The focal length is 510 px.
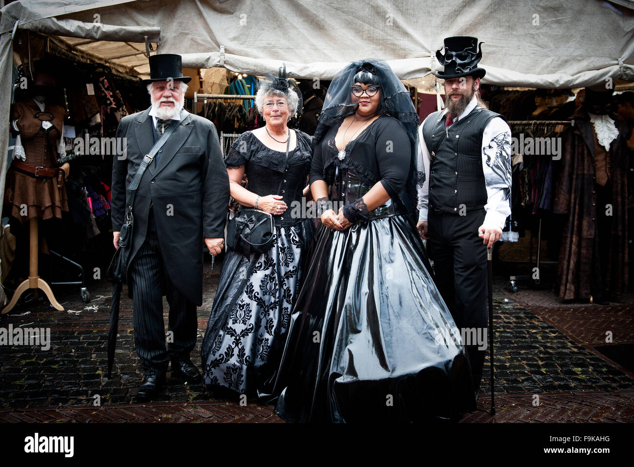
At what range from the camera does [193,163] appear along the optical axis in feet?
11.1

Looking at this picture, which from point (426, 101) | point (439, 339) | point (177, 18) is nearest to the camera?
point (439, 339)

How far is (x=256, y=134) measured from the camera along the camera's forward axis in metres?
3.60

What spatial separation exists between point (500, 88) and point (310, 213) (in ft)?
15.5

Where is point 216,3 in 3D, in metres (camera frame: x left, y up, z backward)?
(0.98, 2.25, -5.02)

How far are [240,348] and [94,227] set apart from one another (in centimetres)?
361

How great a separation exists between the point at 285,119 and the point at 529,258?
5378 millimetres

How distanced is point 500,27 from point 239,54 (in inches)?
105

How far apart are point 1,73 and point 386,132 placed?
12.4 ft

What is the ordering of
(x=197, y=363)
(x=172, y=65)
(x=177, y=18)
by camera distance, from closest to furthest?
(x=172, y=65) < (x=197, y=363) < (x=177, y=18)

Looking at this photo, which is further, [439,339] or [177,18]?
[177,18]

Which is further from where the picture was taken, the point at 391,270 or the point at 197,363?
the point at 197,363

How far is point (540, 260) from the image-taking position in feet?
23.8

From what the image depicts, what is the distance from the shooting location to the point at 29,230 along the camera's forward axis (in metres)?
5.54

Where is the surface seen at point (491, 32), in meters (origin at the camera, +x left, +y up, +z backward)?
(-1.78, 2.04, -5.23)

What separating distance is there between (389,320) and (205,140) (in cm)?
170

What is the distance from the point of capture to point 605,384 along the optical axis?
12.3 feet

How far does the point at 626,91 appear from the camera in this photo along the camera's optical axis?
6926 millimetres

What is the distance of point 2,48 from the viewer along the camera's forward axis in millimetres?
4711

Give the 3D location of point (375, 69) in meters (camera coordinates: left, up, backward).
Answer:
(-0.36, 1.02, -3.20)

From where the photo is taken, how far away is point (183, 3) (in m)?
4.95

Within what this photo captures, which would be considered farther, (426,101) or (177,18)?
(426,101)

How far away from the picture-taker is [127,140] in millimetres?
3383
